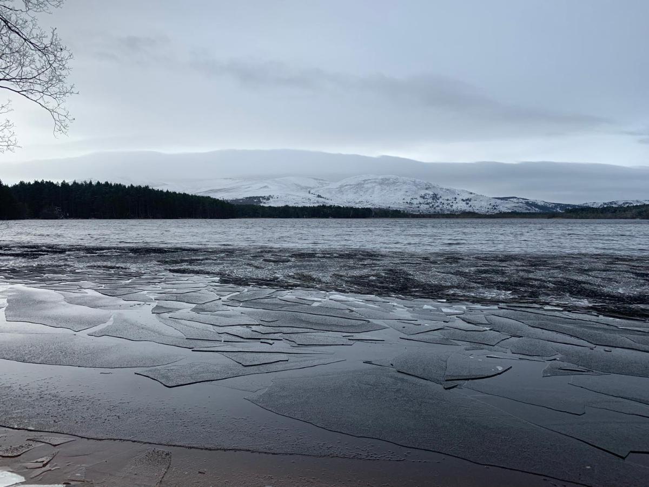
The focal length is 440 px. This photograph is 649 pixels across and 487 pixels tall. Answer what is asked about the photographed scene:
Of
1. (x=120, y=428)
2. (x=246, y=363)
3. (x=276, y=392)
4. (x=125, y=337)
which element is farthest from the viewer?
(x=125, y=337)

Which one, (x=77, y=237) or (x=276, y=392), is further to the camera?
(x=77, y=237)

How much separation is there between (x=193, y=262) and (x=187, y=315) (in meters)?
11.5

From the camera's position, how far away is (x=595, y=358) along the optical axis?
21.7ft

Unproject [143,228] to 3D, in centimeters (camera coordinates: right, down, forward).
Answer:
(-2867, -244, 6906)

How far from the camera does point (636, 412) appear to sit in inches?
186

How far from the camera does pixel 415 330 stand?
818 cm

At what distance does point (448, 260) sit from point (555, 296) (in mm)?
10010

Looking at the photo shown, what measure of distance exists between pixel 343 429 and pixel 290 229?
213 feet

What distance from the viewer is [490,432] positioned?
4.25m

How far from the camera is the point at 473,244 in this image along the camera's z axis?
34781mm

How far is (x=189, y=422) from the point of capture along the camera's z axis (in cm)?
433

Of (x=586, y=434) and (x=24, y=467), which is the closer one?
(x=24, y=467)

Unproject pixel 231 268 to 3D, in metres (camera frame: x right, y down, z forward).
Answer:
(-3.79, 1.03, 17.81)

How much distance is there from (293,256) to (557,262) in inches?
511

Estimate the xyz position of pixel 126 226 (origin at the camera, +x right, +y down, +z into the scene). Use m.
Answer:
(-33.72, -2.90, 74.12)

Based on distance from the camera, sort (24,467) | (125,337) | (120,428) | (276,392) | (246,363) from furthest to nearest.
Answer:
1. (125,337)
2. (246,363)
3. (276,392)
4. (120,428)
5. (24,467)

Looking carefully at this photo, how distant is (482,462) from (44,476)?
3501mm

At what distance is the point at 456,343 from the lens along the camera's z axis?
7359 mm

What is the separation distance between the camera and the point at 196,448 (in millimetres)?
3828

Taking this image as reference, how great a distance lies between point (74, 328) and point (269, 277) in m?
7.71

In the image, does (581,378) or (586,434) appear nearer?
(586,434)

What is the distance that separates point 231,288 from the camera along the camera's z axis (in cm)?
1283
